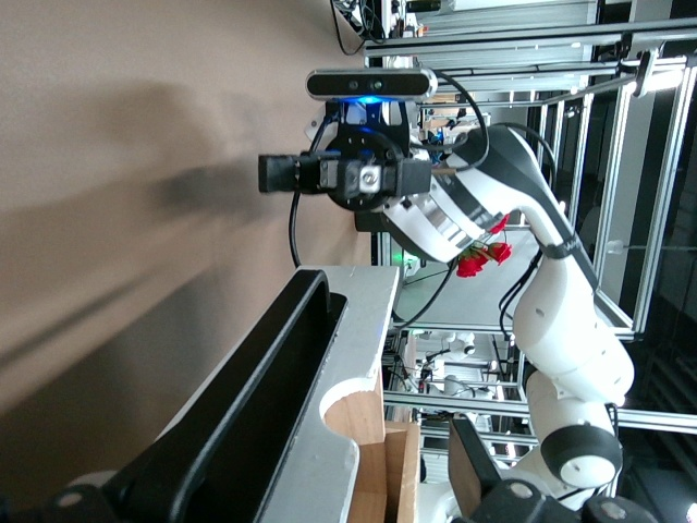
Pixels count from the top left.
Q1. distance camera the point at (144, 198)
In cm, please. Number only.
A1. 32.3

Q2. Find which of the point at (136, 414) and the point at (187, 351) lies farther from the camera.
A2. point at (187, 351)

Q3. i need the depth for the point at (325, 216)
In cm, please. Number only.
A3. 86.1

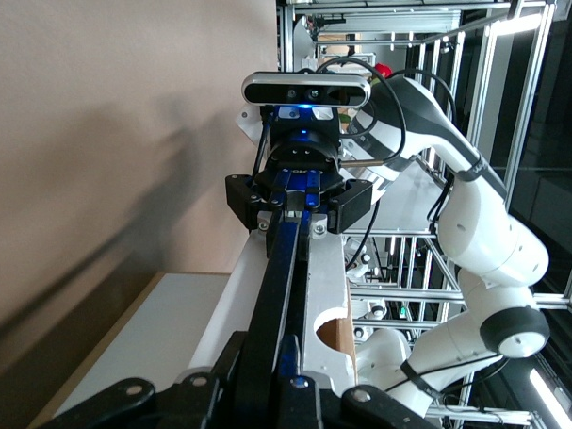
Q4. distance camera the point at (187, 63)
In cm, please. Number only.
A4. 48.6

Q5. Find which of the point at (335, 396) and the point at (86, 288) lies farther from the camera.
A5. point at (86, 288)

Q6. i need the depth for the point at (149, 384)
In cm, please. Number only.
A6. 11.5

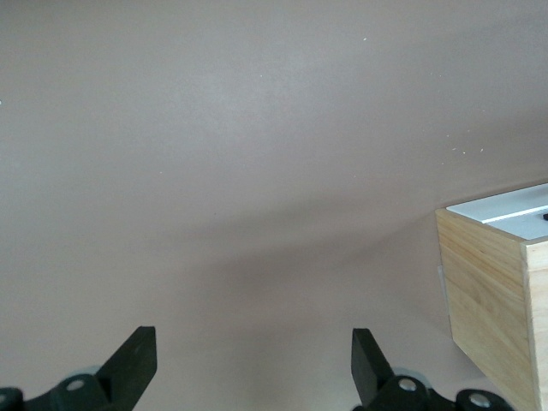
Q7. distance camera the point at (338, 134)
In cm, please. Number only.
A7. 53.6

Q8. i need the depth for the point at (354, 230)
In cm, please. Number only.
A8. 57.0

